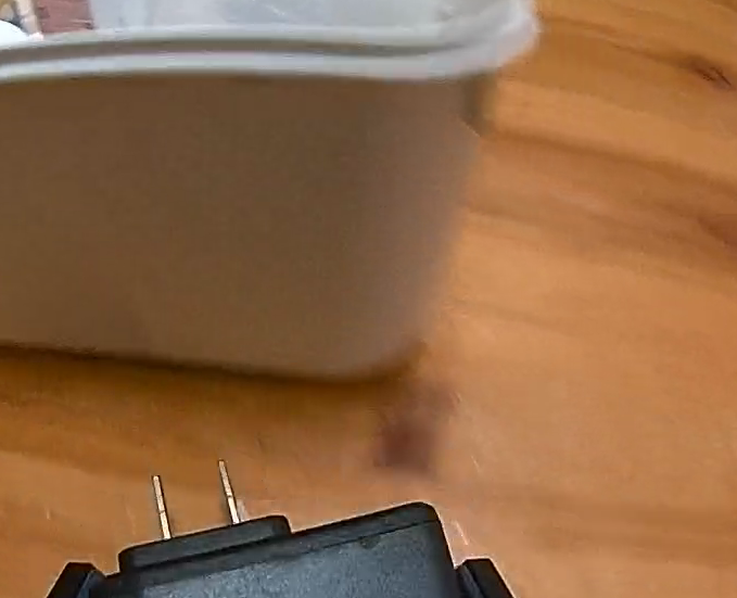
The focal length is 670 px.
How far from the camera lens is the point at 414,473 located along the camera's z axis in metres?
0.135

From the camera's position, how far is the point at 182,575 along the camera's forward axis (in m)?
0.091

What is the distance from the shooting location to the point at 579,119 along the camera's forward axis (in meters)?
0.219

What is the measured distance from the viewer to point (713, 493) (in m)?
0.135

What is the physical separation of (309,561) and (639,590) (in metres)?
0.072

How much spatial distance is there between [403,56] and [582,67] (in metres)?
0.193

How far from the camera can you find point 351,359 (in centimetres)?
13.5

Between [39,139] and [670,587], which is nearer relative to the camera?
[39,139]

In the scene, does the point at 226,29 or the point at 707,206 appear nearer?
the point at 226,29

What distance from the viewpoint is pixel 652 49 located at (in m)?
0.260

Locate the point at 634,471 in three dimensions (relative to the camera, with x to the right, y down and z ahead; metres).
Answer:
(0.060, 0.036, 0.137)

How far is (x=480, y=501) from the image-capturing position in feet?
0.431

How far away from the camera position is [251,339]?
131 mm

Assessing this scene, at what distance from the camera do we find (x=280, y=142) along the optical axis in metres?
0.088

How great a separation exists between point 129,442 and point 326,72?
94 mm

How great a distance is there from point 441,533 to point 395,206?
0.175 ft

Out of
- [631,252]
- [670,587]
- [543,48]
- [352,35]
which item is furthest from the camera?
[543,48]

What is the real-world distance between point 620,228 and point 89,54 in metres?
0.152

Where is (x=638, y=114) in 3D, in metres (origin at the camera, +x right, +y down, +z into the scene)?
(0.099, -0.069, 0.225)

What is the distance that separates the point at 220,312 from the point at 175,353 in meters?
0.021

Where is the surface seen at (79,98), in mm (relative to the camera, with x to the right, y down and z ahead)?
(-38, -29, 82)

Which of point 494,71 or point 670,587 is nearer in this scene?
point 494,71

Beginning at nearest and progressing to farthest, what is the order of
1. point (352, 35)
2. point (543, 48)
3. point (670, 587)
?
point (352, 35), point (670, 587), point (543, 48)
